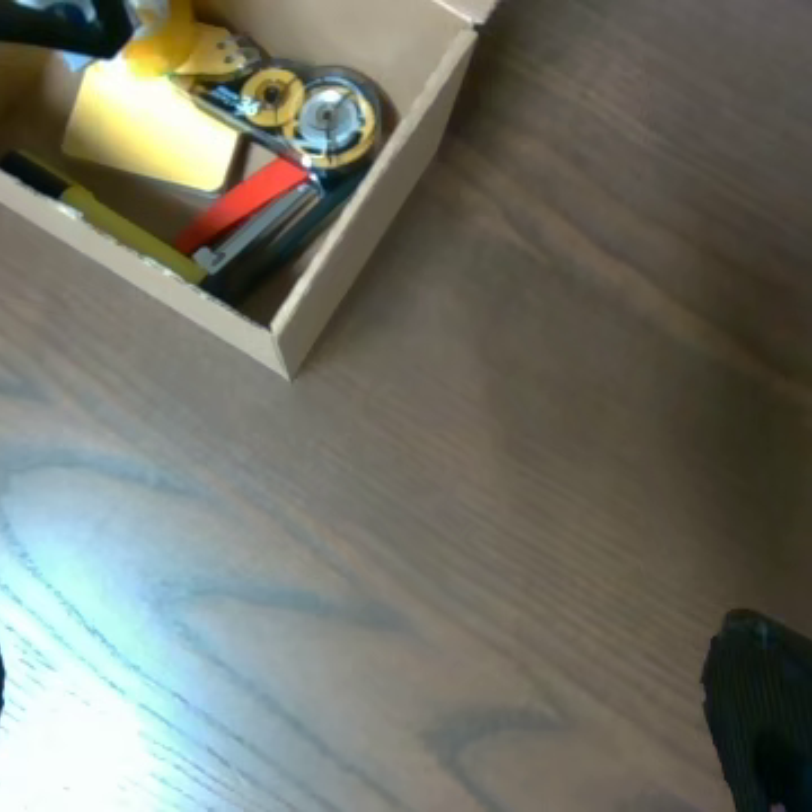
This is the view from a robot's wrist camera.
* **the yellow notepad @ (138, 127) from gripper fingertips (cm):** 30.6
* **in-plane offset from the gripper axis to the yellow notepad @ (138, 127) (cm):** left 9.7, up 4.7
